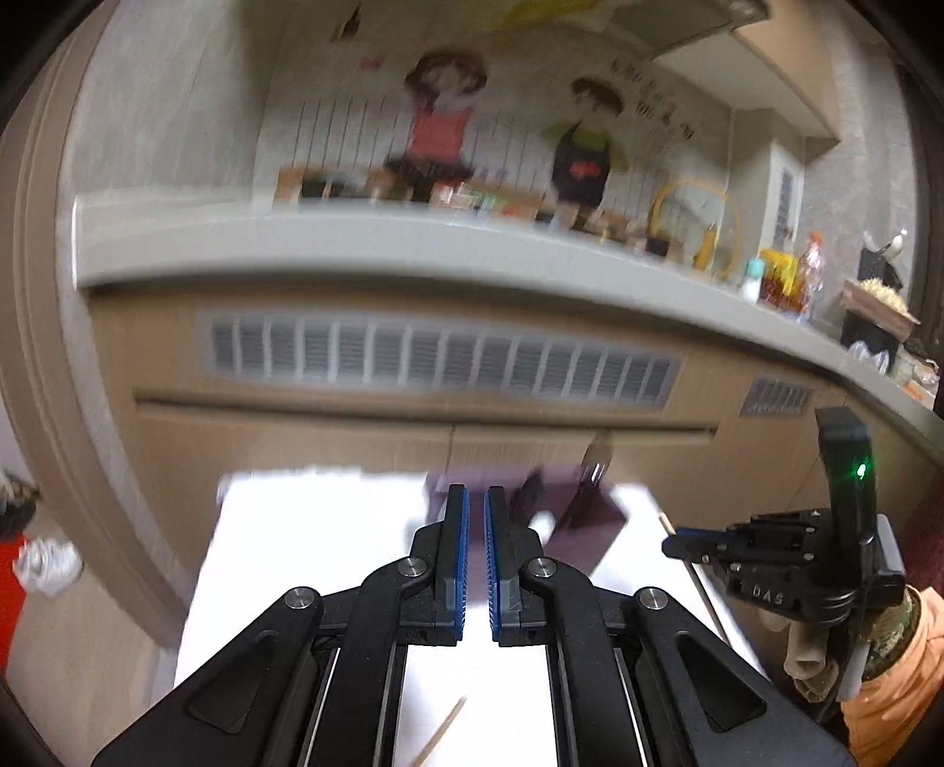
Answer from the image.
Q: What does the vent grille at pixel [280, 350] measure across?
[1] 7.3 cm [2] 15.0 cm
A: 1
